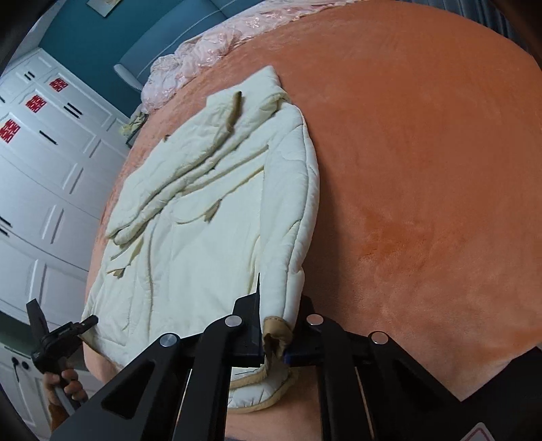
Who's farther from the camera here, the spot at <374, 66> or the spot at <379, 236>?
=> The spot at <374, 66>
does the spot at <371, 256> exceed 60 millimeters in distance from the camera
=> Yes
I'm checking: the spot at <311, 276> further than 300 millimeters from the camera?
=> No
what is distance of the spot at <245, 337> to the camera
Use mm.
=> Roughly 73 millimeters
Which is further into the scene, the spot at <403, 337> or the spot at <407, 235>?
=> The spot at <407, 235>
Next, the distance between the spot at <371, 256> and the spot at <245, 337>. Use mm.
=> Roughly 109 millimeters
